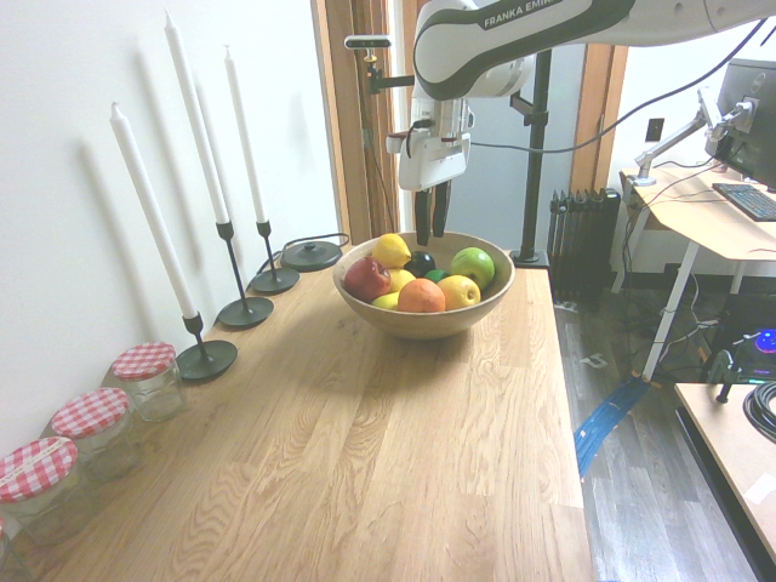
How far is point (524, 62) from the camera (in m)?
0.612
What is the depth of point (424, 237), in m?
0.770
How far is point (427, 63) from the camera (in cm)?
56.3
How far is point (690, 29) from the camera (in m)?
0.461
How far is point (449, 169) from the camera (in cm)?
76.5
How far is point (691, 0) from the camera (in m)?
0.437
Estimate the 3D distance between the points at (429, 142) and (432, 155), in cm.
2.8
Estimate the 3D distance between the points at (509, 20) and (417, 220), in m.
0.321
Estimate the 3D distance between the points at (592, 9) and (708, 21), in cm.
10.7
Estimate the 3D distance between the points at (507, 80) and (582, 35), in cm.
13.9
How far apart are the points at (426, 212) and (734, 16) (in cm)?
42.3
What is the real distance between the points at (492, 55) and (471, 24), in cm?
4.3
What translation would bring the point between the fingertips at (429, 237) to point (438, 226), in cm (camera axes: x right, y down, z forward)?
1.6, -2.1, 1.6
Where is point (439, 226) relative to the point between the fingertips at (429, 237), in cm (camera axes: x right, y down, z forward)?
1.8, -2.1, 1.5
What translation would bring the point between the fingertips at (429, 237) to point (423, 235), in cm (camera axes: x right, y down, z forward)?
-1.3, 0.2, -3.6
